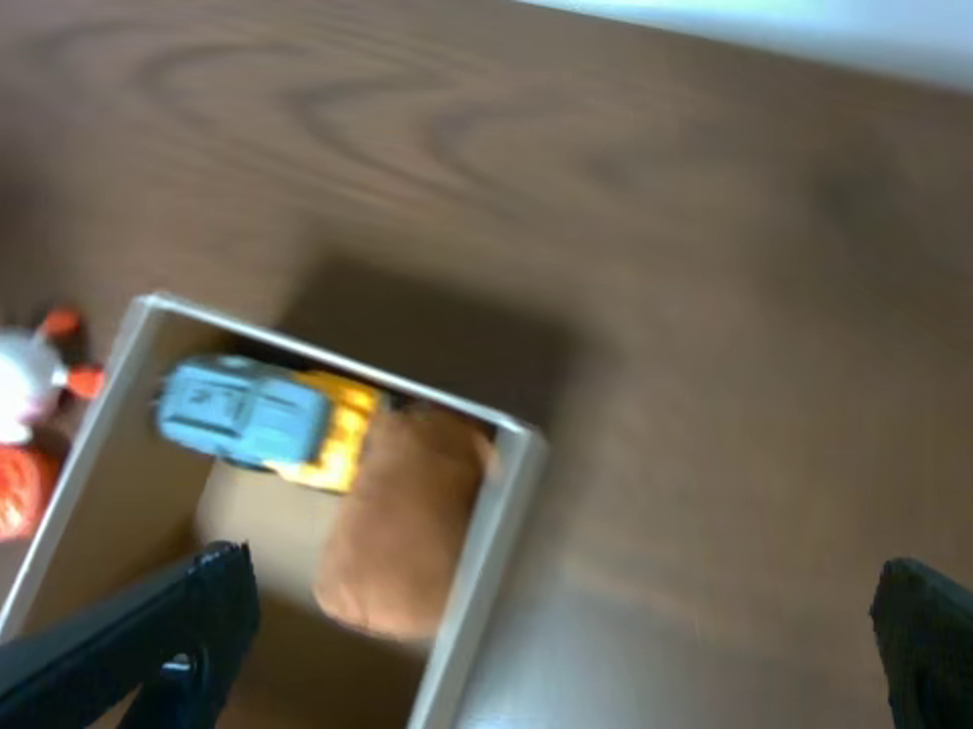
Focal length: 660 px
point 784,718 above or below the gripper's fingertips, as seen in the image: below
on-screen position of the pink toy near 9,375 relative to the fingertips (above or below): above
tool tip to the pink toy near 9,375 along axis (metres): 0.251
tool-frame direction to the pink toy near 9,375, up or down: down
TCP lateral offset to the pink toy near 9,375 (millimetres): left 307
